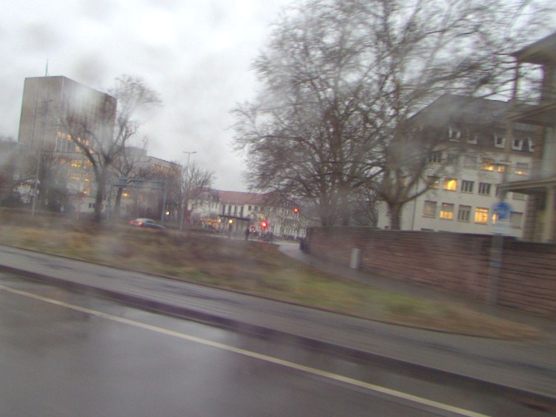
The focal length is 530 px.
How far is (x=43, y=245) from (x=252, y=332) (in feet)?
35.4

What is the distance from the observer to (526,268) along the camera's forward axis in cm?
1836

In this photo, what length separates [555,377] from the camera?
8.61 m

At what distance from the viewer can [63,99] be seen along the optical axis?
3534 centimetres

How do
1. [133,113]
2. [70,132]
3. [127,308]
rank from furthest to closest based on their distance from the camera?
[133,113] → [70,132] → [127,308]

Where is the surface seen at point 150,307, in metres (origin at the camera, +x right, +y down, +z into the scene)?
(-2.45, 1.82, 9.84)

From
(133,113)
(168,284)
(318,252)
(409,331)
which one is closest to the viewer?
(409,331)

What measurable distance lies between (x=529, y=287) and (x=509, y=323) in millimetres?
5248

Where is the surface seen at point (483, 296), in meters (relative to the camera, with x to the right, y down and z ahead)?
(7.06, 3.00, 19.81)

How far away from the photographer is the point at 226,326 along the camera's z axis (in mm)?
9178

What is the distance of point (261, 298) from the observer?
12.2 m

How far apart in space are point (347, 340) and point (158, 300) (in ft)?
12.2

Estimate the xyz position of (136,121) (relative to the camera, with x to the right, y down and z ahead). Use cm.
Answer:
(-1031, -616, 3753)

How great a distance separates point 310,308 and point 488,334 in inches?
140

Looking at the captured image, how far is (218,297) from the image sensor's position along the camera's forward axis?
447 inches

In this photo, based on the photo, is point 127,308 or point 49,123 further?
point 49,123

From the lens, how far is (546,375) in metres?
8.67

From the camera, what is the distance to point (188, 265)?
15832 millimetres

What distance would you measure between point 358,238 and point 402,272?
20.9 feet

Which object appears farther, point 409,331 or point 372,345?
point 409,331

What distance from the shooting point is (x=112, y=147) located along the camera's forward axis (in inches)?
1393

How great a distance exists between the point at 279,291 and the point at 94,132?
2661 cm

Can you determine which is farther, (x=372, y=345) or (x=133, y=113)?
(x=133, y=113)
